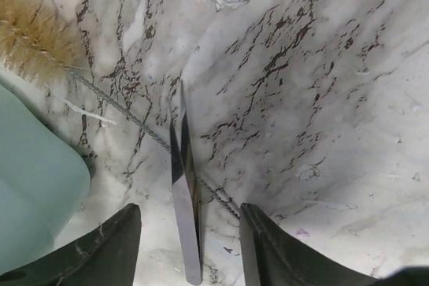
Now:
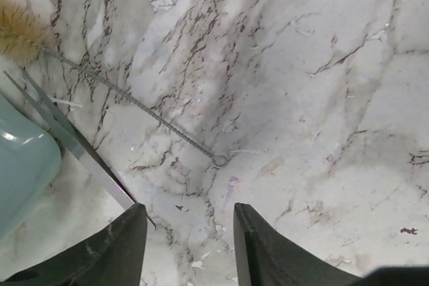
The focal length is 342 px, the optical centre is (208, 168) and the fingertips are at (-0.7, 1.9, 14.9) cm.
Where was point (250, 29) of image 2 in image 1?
[362, 46]
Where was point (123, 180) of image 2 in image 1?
[161, 210]
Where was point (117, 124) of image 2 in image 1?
[158, 149]
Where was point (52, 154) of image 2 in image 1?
[80, 173]
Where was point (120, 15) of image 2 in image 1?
[167, 11]
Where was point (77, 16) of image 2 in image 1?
[110, 10]
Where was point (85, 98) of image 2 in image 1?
[119, 114]
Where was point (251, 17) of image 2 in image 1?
[367, 28]
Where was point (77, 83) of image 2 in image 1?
[110, 94]
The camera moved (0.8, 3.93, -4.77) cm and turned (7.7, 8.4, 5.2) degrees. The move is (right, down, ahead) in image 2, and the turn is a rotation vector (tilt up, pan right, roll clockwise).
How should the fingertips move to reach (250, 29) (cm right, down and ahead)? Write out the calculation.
Match in image 1: (362, 46)
Lens distortion: small
With the camera's turn undone = (362, 46) rotated by (-7.7, -8.4, -5.2) degrees = (292, 90)
Parallax in y = 90 − 29 = 61 px
Pixels from centre = 90 − 168 = -78 px
Depth = (focal length × move down − pixels from centre × move ahead) / parallax = (342 × 3.93 − (-78) × (-4.77)) / 61 = (1344.06 − 372.06) / 61 = 972 / 61 = 15.9 cm
Right of the camera = (x − centre x) × depth / focal length = (250 − 208) × 15.9 / 342 = 2.0 cm
Down from the camera = (y − centre y) × depth / focal length = (29 − 168) × 15.9 / 342 = -6.5 cm
Offset = (right, down, depth) − fingertips = (2.0, -6.5, 15.9) − (-0.7, 1.9, 14.9) = (2.7, -8.4, 1.0) cm
Is that point where the fingertips would close? no
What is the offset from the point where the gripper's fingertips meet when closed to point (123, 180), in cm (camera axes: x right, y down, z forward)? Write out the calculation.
Match in image 1: (161, 210)
Lens distortion: small
With the camera's turn undone = (161, 210) rotated by (-7.7, -8.4, -5.2) degrees = (113, 267)
Parallax in y = 267 − 180 = 87 px
Pixels from centre = 267 − 168 = 99 px
Depth = (focal length × move down − pixels from centre × move ahead) / parallax = (342 × 3.93 − 99 × (-4.77)) / 87 = (1344.06 − (-472.23)) / 87 = 1816.29 / 87 = 20.9 cm
Right of the camera = (x − centre x) × depth / focal length = (123 − 208) × 20.9 / 342 = -5.2 cm
Down from the camera = (y − centre y) × depth / focal length = (180 − 168) × 20.9 / 342 = 0.7 cm
Offset = (right, down, depth) − fingertips = (-5.2, 0.7, 20.9) − (-0.7, 1.9, 14.9) = (-4.5, -1.2, 6.0) cm
Is that point where the fingertips would close? no
